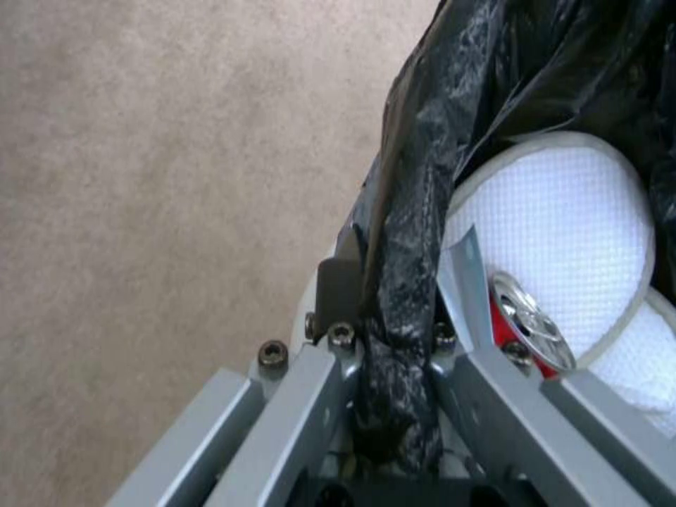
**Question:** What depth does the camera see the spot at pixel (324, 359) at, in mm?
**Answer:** Close to 86 mm.

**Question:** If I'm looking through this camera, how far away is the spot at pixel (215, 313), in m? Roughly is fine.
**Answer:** It's roughly 0.43 m from the lens.

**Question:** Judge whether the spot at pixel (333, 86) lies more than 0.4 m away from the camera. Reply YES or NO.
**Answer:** YES

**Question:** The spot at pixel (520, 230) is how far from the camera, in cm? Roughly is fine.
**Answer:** I'd say 19 cm.

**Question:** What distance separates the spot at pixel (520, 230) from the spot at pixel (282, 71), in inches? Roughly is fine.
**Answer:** Around 20 in.

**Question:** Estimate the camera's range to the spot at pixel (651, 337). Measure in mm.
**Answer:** Estimated at 197 mm.

